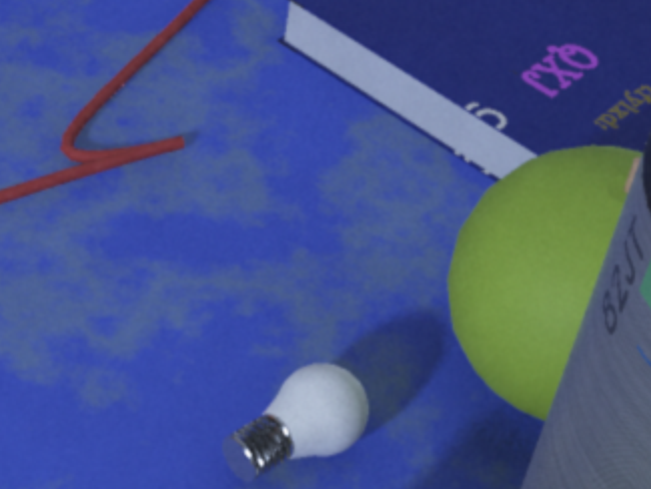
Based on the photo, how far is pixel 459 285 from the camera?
440 millimetres

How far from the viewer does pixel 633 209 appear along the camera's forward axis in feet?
1.001

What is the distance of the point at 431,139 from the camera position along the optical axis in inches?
21.45

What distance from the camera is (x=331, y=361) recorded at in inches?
18.47
